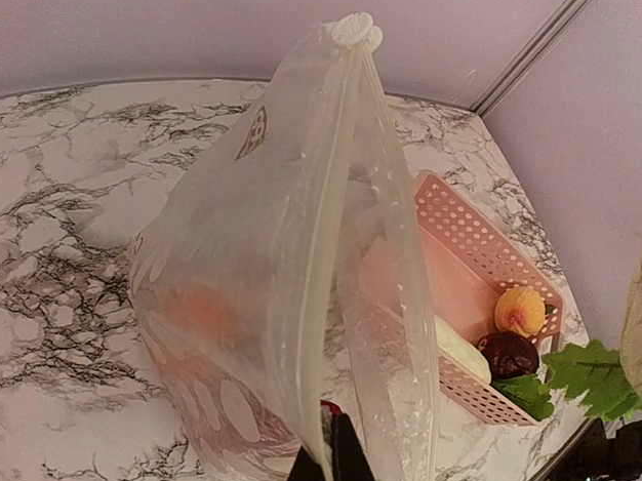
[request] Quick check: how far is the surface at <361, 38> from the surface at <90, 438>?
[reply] ~35.0 cm
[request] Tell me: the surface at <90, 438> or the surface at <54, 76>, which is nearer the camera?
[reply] the surface at <90, 438>
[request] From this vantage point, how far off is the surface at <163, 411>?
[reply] ~26.5 cm
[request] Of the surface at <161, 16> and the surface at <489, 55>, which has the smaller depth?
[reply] the surface at <161, 16>
